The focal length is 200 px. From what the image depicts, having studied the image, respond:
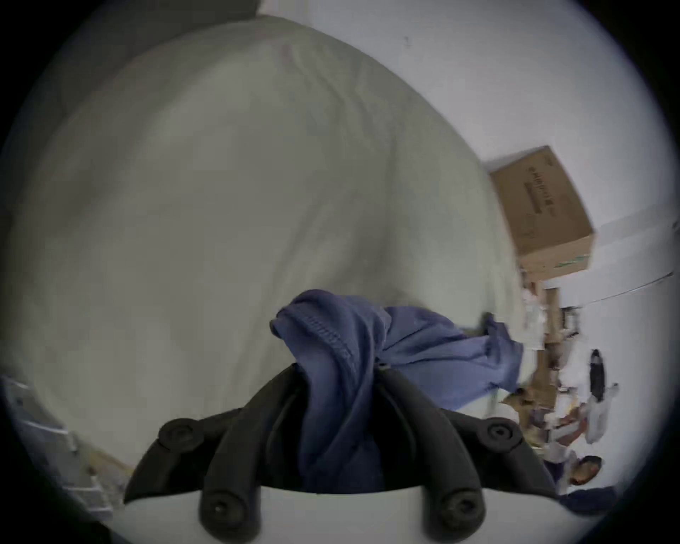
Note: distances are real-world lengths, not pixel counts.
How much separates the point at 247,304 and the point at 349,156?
228 millimetres

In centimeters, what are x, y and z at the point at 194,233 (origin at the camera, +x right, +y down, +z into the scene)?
(-12.1, -3.3, 13.7)

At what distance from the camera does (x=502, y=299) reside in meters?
0.47

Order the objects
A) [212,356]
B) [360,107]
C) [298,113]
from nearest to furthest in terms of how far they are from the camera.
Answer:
[212,356] → [298,113] → [360,107]

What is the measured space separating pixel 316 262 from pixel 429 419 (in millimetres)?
158

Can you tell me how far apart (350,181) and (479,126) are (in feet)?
3.54

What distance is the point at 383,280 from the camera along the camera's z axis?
8.96 inches

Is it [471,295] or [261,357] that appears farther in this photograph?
[471,295]

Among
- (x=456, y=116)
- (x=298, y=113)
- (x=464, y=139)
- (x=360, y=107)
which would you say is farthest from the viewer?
(x=464, y=139)

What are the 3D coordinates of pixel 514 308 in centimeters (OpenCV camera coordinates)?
(65.0, 13.2, 56.3)

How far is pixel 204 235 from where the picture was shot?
5.57 inches

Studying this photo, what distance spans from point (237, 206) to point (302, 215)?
2.51 inches

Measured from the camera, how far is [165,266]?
0.12 m

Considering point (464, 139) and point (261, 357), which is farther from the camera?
point (464, 139)

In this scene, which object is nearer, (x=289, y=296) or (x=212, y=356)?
(x=212, y=356)

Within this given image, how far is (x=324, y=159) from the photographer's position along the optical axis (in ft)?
0.73

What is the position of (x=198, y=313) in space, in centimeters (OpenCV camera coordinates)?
(-10.9, 3.1, 12.9)

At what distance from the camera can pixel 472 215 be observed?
46.3 cm

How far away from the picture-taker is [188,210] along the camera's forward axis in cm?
13.6

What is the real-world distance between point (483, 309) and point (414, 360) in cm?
27.9

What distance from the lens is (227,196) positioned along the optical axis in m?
0.16

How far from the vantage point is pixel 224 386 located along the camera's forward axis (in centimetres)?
12.6

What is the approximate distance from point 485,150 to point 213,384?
1429 millimetres
